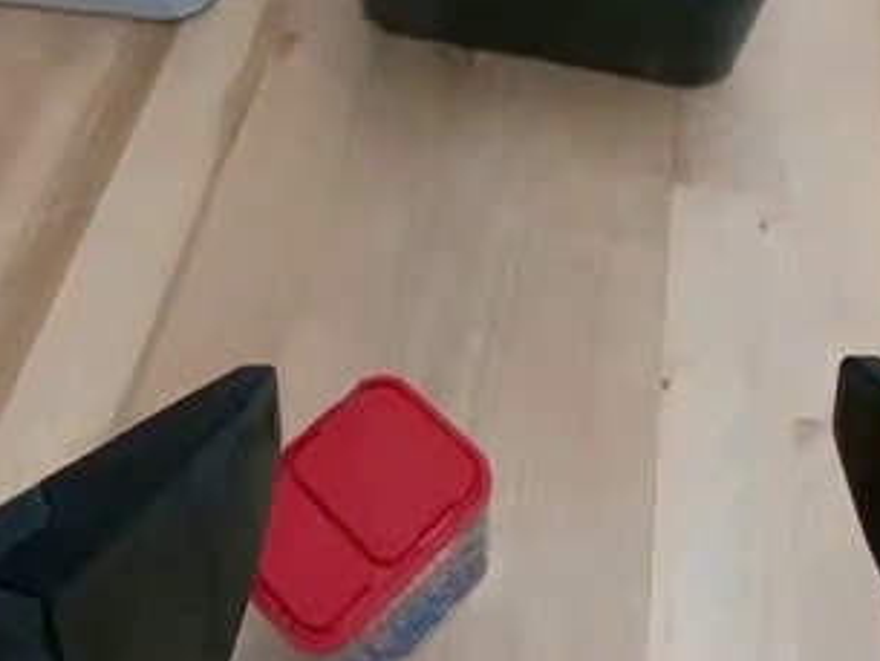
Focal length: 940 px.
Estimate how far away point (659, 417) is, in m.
0.330
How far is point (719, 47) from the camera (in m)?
0.395
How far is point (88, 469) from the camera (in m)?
0.077
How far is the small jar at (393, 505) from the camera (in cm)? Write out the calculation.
True span ≈ 6.4 cm
Edges: (278, 626), (461, 434)
Apparent span = √((461 - 278)² + (626 - 434)²) = 265 px
Distance = focal length × true span / apparent span = 940 × 6.4 / 265 = 22.7 cm
